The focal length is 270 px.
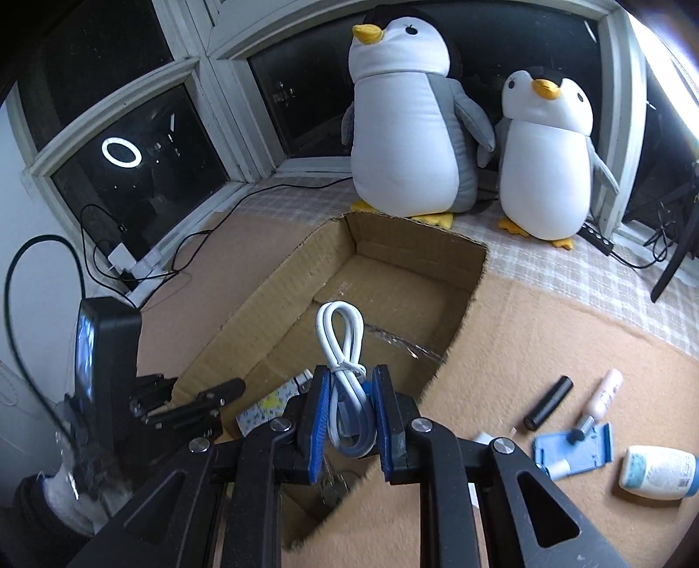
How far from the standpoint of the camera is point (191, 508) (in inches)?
1.60

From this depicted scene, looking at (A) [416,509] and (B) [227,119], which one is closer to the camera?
(A) [416,509]

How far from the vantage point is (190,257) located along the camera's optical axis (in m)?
0.45

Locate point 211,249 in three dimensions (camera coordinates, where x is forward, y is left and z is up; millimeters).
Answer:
(441, 256, 99)

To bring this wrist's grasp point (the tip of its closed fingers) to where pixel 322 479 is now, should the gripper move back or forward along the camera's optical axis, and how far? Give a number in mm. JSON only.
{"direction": "forward", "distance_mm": 41}

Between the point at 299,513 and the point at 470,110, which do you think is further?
the point at 470,110

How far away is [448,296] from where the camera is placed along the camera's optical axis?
0.25 metres

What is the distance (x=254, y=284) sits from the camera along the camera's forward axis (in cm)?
34.1

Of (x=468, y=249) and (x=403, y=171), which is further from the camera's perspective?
(x=403, y=171)

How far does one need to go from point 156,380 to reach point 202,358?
0.06 meters

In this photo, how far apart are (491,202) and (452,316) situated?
22.4 centimetres

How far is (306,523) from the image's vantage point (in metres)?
0.15

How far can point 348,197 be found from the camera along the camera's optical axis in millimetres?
428

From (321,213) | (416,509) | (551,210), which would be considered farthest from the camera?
(321,213)

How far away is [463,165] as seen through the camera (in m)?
0.27

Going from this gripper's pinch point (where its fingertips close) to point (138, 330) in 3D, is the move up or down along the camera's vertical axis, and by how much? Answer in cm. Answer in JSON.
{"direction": "up", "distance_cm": 2.2}

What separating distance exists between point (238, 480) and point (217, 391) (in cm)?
17.4

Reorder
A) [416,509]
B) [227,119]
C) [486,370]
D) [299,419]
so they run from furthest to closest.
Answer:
[227,119] → [486,370] → [416,509] → [299,419]

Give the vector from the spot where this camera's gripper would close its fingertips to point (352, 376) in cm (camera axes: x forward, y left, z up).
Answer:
(-1.9, 0.0, 0.6)

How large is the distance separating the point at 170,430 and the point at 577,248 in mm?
454

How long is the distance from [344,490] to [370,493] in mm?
20

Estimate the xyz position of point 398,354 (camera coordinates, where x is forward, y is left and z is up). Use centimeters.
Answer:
(22.7, -4.1, -4.3)

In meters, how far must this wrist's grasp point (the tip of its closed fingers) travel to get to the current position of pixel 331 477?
0.10

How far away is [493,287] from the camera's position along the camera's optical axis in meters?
0.25

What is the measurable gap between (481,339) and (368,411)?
0.16 m

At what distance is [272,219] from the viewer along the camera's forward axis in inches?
17.24

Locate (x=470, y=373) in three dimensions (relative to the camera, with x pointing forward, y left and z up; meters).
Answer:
(0.204, -0.099, -0.058)
